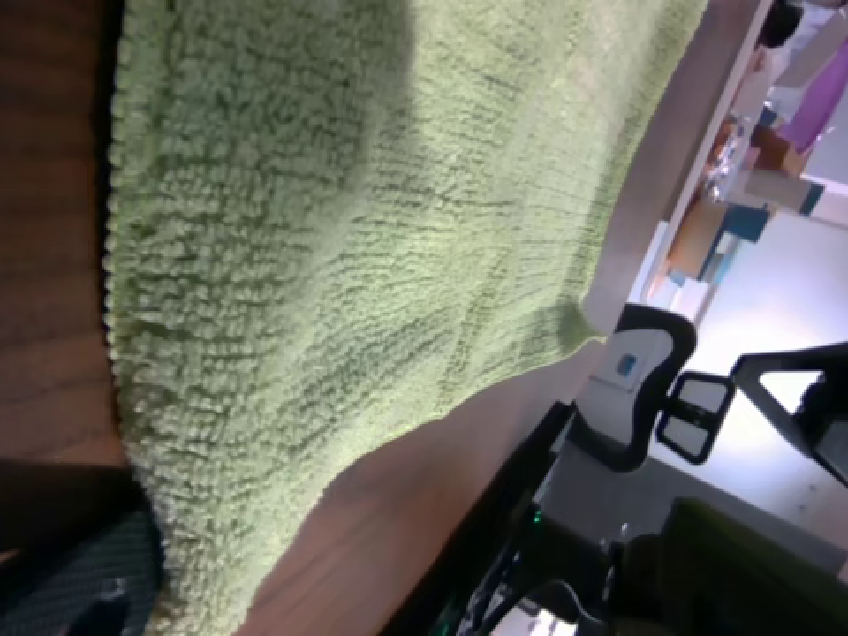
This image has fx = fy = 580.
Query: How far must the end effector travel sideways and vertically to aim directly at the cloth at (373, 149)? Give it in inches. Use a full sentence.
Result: Pointing the fingers straight at the cloth at (373, 149) calls for a shift of 0.2 inches to the left and 2.2 inches up.
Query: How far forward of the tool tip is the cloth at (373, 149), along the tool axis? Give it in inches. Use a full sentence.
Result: For the fingertips to be even with the cloth at (373, 149), the arm must advance 1.2 inches.
